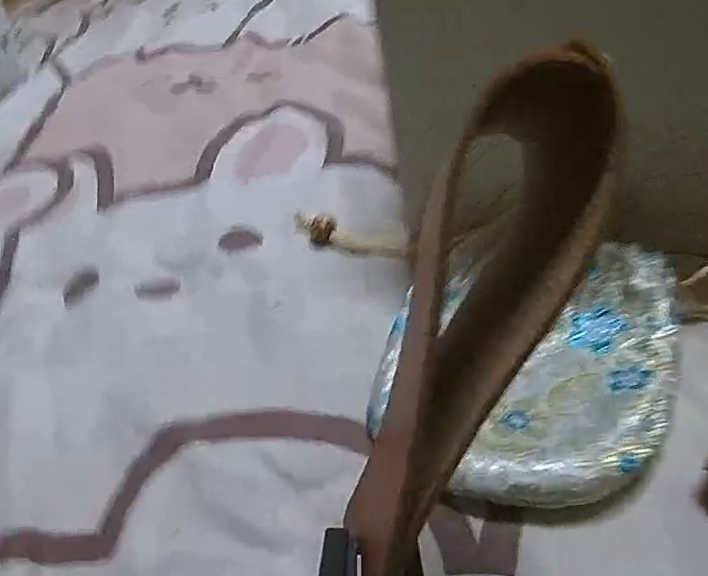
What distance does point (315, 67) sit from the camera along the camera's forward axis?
406 mm

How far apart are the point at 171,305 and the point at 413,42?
14.0 cm

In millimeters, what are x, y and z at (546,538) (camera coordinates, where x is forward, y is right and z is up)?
(144, 53, -67)

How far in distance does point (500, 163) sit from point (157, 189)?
7.47 inches

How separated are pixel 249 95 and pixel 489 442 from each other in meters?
0.308

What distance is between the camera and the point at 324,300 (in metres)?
0.226

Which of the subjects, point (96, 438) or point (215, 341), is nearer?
point (96, 438)

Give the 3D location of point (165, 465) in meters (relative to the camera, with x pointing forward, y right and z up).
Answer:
(0.179, -0.062, -0.056)

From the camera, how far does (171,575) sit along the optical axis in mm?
150

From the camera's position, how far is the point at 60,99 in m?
0.437

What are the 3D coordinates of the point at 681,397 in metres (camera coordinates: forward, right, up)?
(0.166, 0.105, -0.031)

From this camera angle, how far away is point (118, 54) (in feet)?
1.630

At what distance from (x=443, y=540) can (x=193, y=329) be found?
0.418 feet

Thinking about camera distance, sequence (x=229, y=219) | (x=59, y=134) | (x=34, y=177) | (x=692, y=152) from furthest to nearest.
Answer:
(x=59, y=134) > (x=34, y=177) > (x=229, y=219) > (x=692, y=152)

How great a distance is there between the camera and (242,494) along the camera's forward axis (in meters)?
0.169

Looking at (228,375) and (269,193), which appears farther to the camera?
(269,193)

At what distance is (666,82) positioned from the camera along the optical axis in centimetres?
16.8

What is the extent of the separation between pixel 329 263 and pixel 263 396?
0.225 ft

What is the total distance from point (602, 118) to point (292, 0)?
505 millimetres

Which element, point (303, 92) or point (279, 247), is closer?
point (279, 247)

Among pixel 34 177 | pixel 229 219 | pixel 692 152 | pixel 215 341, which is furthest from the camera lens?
pixel 34 177

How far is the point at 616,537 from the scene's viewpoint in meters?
0.139

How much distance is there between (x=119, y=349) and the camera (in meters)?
0.222
